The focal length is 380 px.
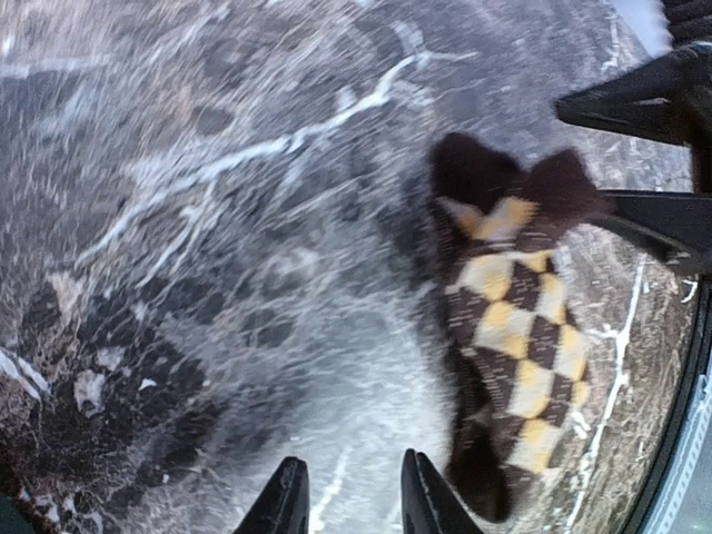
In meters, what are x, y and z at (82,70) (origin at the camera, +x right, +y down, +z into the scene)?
(-0.111, -0.084, 0.119)

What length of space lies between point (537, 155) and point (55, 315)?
0.813ft

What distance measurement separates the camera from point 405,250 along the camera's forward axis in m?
0.157

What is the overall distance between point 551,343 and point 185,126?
18.2cm

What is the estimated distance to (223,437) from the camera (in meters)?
0.122

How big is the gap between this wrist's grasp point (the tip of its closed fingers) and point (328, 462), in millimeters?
49

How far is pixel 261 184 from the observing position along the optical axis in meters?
0.141

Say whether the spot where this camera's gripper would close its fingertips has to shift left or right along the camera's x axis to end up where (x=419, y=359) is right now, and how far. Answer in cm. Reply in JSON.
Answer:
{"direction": "right", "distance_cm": 2.8}

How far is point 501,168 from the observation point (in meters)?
0.153

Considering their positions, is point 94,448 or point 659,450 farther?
point 659,450

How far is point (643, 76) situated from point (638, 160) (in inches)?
7.93

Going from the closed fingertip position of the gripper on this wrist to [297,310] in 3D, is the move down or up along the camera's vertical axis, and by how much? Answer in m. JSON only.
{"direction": "up", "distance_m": 0.036}

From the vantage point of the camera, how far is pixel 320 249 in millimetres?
145

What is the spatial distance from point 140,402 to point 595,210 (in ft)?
0.567

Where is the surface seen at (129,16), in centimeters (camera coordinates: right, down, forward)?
(-10.0, -11.6, 12.9)

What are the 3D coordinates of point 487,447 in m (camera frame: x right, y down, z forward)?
(0.059, 0.075, 0.142)

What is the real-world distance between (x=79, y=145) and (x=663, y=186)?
0.428 meters

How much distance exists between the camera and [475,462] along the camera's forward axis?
0.469 ft

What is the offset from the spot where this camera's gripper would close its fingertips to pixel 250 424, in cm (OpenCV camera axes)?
(-3.6, 0.4, 3.6)

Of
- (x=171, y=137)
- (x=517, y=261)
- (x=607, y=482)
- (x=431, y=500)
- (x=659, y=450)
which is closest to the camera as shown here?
(x=431, y=500)

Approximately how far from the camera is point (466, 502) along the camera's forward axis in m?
0.135

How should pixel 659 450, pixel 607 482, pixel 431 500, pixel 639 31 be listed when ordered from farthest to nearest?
pixel 639 31 > pixel 659 450 > pixel 607 482 > pixel 431 500

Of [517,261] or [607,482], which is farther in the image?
[607,482]

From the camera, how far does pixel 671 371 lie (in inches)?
9.19

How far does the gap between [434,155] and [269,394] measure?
0.414 ft

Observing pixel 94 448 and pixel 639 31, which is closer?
pixel 94 448

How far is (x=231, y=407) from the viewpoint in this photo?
125 mm
